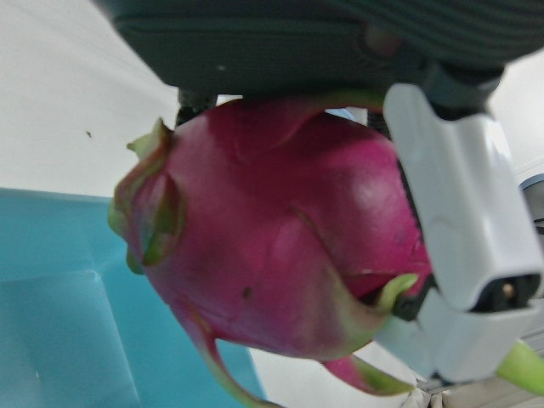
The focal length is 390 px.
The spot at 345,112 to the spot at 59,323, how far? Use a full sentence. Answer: The direct distance between the spot at 345,112 and the spot at 59,323 works out to 26 centimetres.
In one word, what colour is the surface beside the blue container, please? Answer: White
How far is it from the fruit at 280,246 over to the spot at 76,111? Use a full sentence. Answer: Measured point to point, the fruit at 280,246 and the spot at 76,111 are 37 centimetres apart.
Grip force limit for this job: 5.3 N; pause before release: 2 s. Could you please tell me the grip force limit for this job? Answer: 5.3 N
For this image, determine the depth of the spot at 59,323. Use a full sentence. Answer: Along the camera's viewing axis, the spot at 59,323 is 27 centimetres out.
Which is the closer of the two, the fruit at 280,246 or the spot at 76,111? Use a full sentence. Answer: Of the fruit at 280,246 and the spot at 76,111, the one in front from the camera's view is the fruit at 280,246.
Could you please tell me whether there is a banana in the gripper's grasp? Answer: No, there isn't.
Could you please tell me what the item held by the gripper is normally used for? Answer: It is a fruit that is normally eaten as food.
